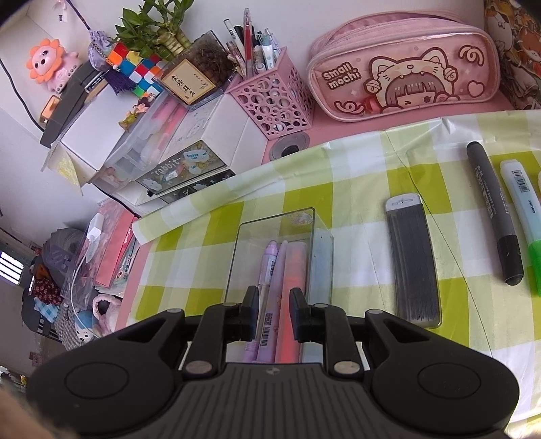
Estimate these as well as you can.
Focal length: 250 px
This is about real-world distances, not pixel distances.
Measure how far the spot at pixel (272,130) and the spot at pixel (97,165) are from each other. Around 239 mm.
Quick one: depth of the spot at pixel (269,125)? Around 322 mm.
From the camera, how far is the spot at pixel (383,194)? Around 211 mm.
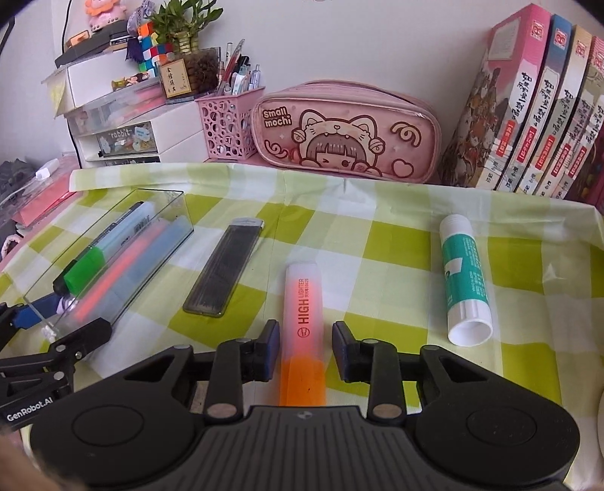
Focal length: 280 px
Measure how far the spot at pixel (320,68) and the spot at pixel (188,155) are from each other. Around 223 mm.
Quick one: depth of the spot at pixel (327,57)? Around 306 mm.
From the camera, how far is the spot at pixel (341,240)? Around 238 mm.
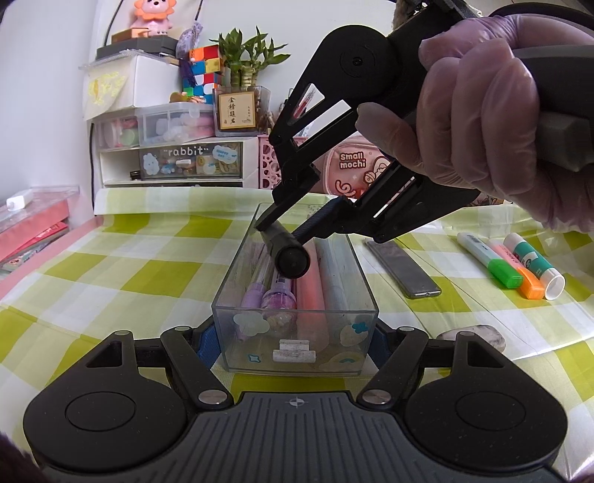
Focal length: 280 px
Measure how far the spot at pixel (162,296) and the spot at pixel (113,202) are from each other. Around 188 mm.
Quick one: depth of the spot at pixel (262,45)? Around 358 mm.
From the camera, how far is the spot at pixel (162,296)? Around 191 mm.
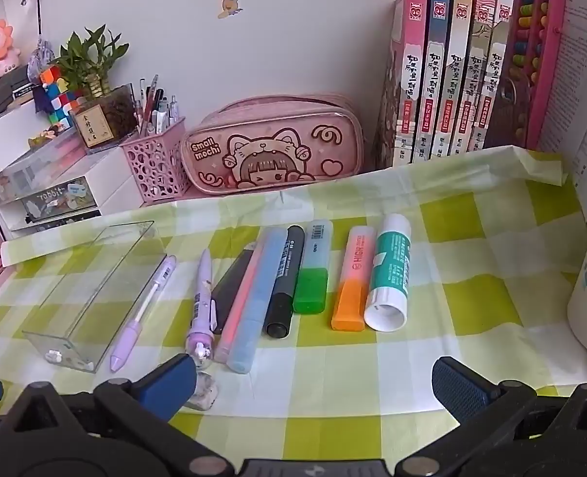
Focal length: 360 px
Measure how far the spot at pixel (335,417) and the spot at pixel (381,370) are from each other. Around 44 mm.
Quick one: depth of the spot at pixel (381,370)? Around 217 mm.
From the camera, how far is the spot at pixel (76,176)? Around 402 mm.
